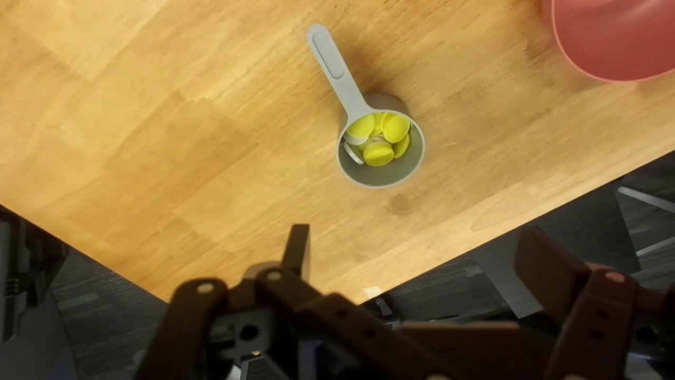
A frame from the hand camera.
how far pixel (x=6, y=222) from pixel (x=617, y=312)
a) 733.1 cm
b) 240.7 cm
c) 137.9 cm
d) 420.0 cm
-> c)
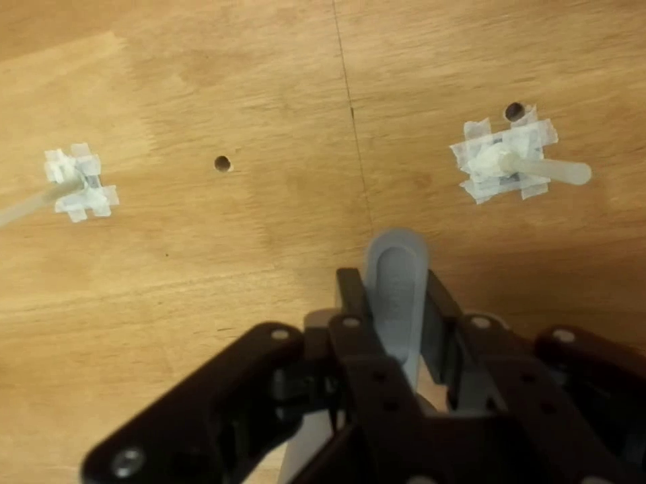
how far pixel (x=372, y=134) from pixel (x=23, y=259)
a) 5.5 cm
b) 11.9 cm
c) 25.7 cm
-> c)
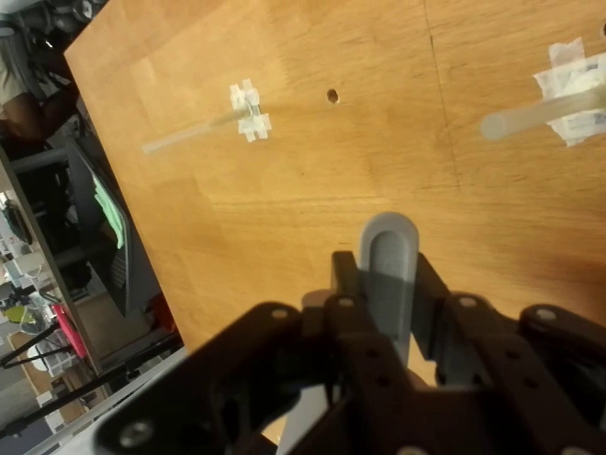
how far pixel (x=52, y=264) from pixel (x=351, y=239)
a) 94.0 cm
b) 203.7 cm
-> b)
